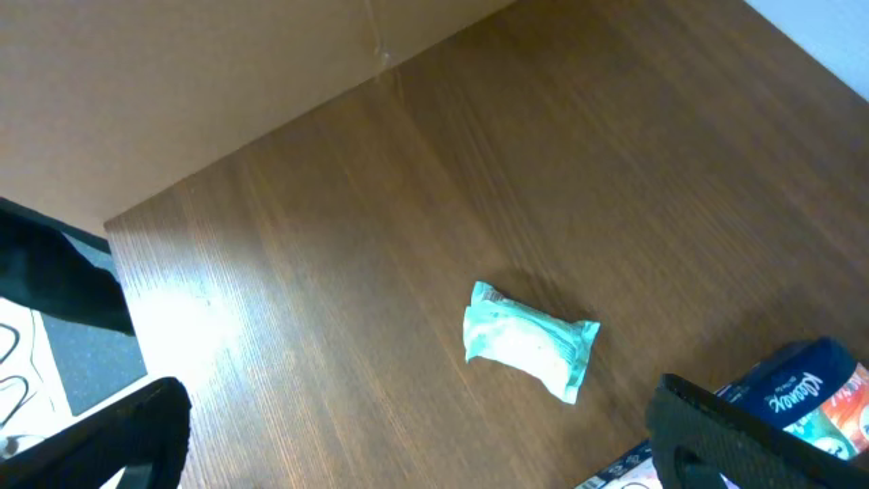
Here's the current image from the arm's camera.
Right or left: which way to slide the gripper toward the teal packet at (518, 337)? right
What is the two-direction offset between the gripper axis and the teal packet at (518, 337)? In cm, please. right by 7.3 centimeters, then down by 17.2 centimeters
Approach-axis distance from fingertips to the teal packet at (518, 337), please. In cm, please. about 24.4 centimeters
